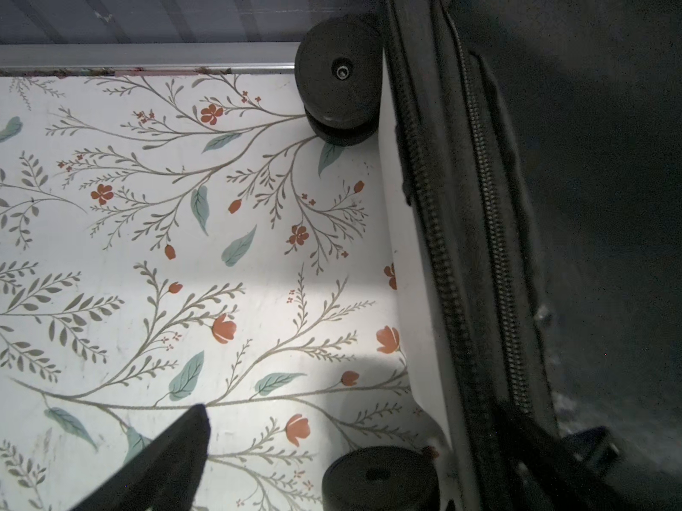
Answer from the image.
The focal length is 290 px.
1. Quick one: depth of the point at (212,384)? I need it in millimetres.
It's 182mm away.
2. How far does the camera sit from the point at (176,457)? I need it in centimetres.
Somewhere near 7.9cm.
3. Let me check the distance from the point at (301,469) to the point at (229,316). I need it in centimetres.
Straight line: 9.7cm.
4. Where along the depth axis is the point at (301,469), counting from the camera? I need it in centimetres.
Its depth is about 17.0cm.
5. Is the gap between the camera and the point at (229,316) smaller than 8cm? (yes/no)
no
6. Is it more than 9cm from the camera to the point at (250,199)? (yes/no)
yes
